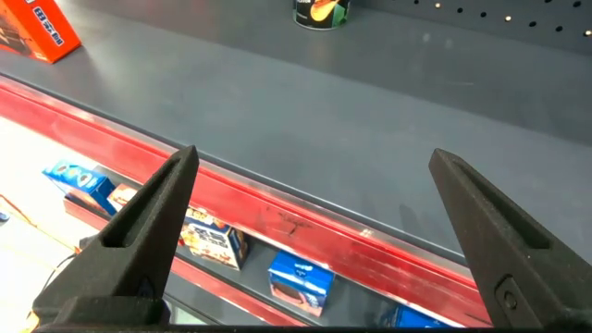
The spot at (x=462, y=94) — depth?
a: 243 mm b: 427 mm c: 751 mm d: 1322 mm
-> a
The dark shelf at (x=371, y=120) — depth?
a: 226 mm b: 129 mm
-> a
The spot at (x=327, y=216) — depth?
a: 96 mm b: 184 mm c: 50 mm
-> b
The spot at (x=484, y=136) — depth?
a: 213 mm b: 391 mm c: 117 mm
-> a
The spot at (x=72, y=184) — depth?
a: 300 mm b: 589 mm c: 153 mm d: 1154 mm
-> b
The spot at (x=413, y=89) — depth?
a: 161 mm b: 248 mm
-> b
